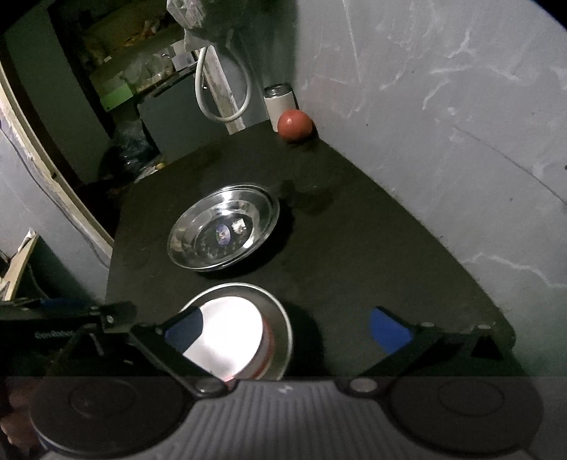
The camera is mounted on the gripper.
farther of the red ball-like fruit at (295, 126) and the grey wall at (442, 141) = red ball-like fruit
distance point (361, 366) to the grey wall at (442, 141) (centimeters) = 23.3
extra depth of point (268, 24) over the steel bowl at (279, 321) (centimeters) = 19.7
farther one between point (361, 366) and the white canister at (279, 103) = white canister at (279, 103)
